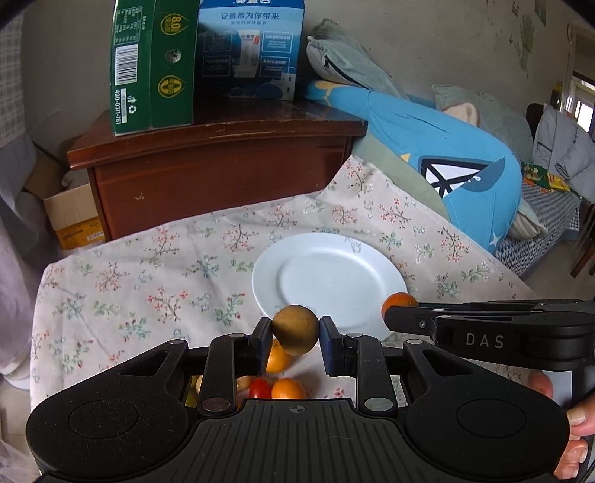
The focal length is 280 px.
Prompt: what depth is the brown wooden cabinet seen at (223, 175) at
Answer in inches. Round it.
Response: 16 inches

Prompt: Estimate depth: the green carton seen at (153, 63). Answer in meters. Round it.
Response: 0.25 meters

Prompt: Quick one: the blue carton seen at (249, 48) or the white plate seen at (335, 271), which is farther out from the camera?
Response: The blue carton

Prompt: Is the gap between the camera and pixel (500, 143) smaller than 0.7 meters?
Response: Yes

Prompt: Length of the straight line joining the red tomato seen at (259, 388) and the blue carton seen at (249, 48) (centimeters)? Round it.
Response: 63 centimeters

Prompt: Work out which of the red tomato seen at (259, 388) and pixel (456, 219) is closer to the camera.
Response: The red tomato seen at (259, 388)

